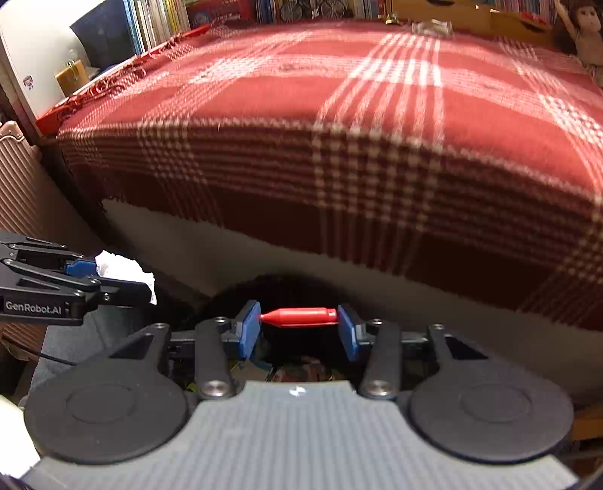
Query: What is the depth value of the red pen cap located at (299, 316) in mm? No need to be exact.
Result: 136
Query: What is the depth separation between the point at (187, 341) and the point at (91, 111), the farther of the two in mm? No need to be exact.
Result: 251
Query: Is the point at (187, 203) at less than 200 millimeters from the camera? Return a boolean.
Result: false
Query: Out of the point at (196, 287) and the point at (117, 34), which one is the farther away?
Result: point at (196, 287)
Query: Estimate the real-world distance between the red pen cap located at (299, 316) and the point at (113, 193). Measure in mm. No need to be exact.
Result: 412
Query: distance camera the point at (113, 193)
Measure in mm. No need to be exact.
Result: 388
Query: If I'm looking through this camera, how far away is the point at (214, 312) in mm? No need to be exact.
Result: 415
